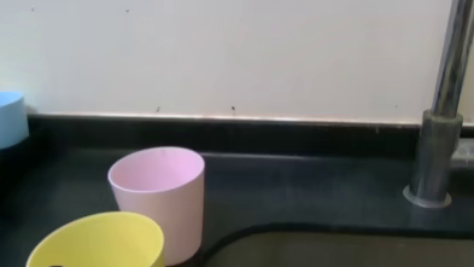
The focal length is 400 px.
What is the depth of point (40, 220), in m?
0.391
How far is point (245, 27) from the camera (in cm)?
44.7
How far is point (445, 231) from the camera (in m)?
0.371
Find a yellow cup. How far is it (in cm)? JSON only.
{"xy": [105, 245], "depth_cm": 26.3}
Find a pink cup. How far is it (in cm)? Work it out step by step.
Position in the image: (156, 176)
Opposite edges: (118, 206), (203, 206)
Apparent size = 203 - 118 = 85 px
Physical size ≈ 6.6 cm
Depth = focal length * physical size / apparent size = 400 * 6.6 / 85 = 31.1 cm
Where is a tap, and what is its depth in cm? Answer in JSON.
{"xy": [448, 152], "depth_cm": 37.9}
